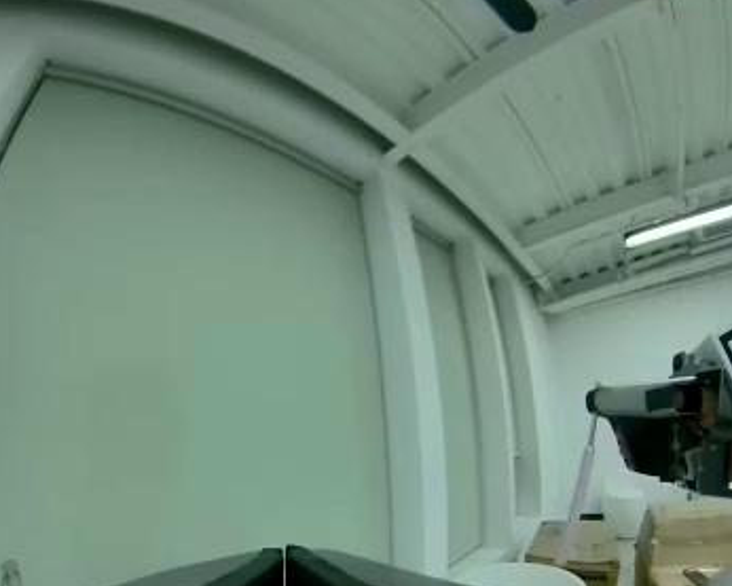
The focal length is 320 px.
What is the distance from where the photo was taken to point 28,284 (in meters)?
0.537

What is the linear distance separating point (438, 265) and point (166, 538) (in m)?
2.222

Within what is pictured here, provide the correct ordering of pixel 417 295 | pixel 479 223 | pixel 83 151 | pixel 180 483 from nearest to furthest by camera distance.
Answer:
1. pixel 180 483
2. pixel 83 151
3. pixel 417 295
4. pixel 479 223

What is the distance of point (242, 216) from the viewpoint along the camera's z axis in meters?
1.171

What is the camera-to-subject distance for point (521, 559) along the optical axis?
1744 millimetres

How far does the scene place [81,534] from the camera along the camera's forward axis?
0.387 meters

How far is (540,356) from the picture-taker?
10.819 ft

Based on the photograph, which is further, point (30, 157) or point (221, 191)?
point (221, 191)

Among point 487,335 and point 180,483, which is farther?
point 487,335

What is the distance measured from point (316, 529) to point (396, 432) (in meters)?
0.559

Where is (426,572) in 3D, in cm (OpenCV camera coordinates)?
(33.2, 110.0, 102.4)

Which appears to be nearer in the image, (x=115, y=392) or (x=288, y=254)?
(x=115, y=392)

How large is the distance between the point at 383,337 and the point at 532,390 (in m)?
1.931

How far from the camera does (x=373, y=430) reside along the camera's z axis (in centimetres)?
127.8

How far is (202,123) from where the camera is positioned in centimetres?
122.4

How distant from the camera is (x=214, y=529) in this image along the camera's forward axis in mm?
634

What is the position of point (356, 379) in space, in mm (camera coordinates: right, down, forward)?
(-31, 354, 1307)

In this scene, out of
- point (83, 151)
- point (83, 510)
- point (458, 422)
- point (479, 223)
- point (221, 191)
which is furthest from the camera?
point (479, 223)

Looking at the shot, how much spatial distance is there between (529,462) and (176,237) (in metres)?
3.030

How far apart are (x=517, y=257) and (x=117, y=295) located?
10.410 ft

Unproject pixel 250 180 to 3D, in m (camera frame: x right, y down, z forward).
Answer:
(-0.446, -0.481, 1.288)

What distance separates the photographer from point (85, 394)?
0.545m

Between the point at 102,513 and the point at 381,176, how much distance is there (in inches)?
74.44
